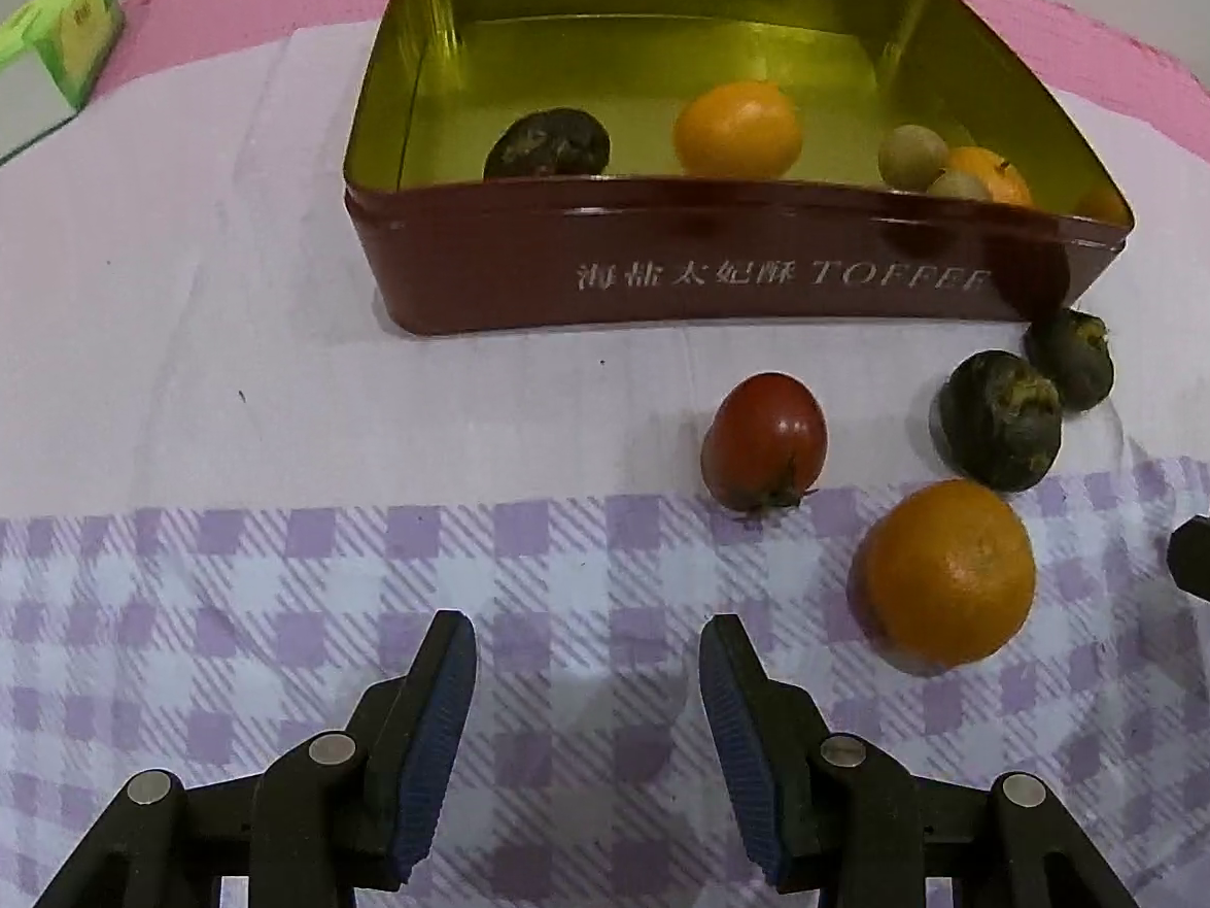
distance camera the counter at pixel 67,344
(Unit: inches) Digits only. 6.5
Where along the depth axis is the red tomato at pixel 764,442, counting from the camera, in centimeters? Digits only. 13.2
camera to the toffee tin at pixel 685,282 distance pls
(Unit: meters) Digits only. 0.154
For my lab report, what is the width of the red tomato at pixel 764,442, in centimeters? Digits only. 2.7
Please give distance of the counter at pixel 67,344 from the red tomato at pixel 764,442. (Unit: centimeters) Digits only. 22.8
